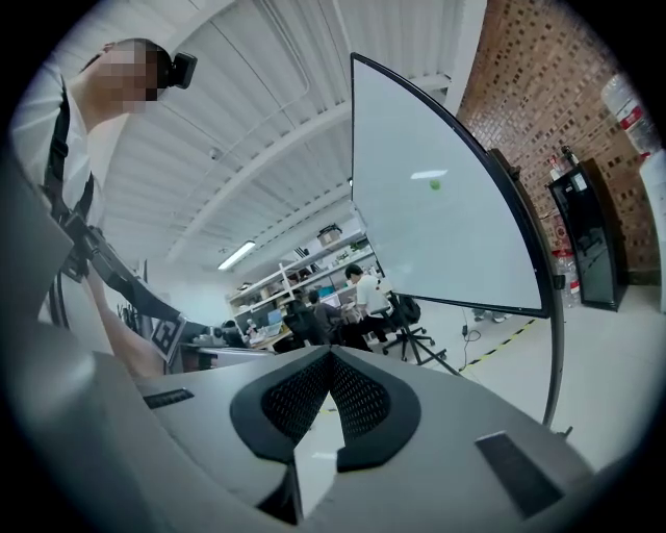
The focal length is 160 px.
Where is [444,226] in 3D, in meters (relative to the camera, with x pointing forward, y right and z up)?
(0.427, 0.356, 0.121)

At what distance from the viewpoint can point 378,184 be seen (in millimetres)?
747

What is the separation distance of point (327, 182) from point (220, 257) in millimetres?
3366

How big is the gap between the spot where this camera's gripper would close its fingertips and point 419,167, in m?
0.55

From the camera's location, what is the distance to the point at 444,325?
1918 mm

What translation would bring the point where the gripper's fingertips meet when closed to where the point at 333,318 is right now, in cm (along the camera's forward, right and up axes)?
(208.5, 2.7, -71.4)

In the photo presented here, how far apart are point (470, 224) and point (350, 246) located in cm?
287.8

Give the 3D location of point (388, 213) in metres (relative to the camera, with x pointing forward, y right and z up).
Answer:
(0.795, 0.304, 0.273)

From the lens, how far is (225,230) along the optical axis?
2.90 meters

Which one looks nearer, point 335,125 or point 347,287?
point 335,125

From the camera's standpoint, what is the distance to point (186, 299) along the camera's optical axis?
263.6 centimetres

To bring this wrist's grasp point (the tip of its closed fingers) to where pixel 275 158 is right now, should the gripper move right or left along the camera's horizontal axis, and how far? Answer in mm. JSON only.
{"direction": "left", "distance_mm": 741}

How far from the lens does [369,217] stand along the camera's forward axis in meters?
1.12

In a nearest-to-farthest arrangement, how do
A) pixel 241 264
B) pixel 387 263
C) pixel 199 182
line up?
pixel 387 263 < pixel 199 182 < pixel 241 264

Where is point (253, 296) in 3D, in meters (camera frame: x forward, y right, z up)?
(4.199, -2.263, -0.904)

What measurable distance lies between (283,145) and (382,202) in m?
1.72

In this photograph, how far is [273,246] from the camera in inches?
161.59

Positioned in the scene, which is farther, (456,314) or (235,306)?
(235,306)

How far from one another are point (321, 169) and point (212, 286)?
380.7 centimetres

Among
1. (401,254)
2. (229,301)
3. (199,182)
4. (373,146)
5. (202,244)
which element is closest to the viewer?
(373,146)

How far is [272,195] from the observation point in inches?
104.84

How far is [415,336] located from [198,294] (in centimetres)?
438.9

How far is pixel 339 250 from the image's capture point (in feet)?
11.62

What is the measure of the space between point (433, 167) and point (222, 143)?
7.230ft

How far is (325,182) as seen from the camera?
297.5cm

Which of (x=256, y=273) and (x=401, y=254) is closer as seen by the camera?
(x=401, y=254)

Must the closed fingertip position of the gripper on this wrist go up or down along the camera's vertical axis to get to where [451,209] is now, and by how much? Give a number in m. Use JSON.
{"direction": "up", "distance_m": 0.209}
